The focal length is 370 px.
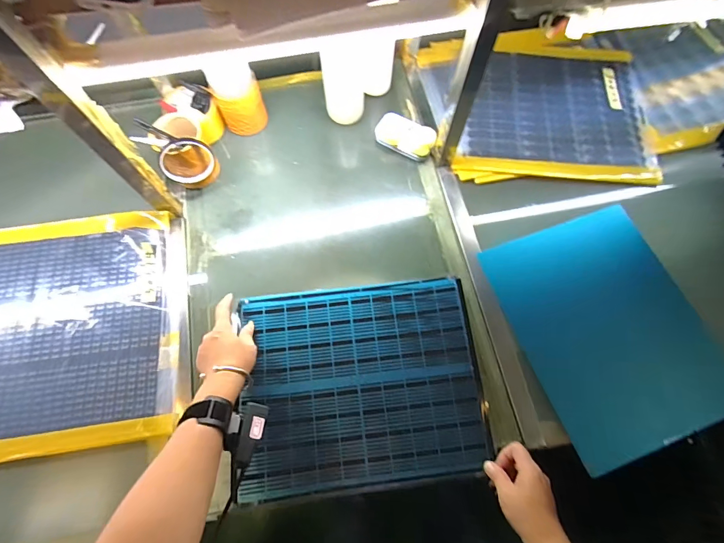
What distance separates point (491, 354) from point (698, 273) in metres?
0.47

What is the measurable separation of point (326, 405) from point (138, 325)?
0.32 meters

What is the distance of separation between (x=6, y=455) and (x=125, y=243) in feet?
1.07

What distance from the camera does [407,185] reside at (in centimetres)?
67.3

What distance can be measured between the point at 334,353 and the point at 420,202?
11.99 inches

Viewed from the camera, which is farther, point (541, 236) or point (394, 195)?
point (541, 236)

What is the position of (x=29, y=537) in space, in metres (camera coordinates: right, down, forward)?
(-0.457, 0.366, 0.503)

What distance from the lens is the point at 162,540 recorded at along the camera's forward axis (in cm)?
31.7

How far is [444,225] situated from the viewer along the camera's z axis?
0.64 metres

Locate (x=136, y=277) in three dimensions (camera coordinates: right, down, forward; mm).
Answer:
(-367, 10, 597)

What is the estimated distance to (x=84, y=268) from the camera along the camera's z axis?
0.60 m

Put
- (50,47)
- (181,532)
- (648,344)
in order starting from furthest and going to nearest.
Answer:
(648,344) → (50,47) → (181,532)

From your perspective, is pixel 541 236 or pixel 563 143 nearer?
pixel 563 143

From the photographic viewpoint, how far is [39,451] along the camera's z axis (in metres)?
0.49

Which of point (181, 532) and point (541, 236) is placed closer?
point (181, 532)

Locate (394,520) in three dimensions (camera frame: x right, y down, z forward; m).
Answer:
(0.075, 0.579, 0.852)

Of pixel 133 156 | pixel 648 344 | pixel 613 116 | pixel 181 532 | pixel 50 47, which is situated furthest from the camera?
pixel 613 116

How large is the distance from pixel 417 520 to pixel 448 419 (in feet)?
1.53

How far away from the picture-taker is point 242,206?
0.66 m

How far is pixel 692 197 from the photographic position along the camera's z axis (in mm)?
677

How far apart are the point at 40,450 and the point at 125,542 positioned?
310 millimetres

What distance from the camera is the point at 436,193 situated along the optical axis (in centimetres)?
65.9

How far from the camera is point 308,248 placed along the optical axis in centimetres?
63.4
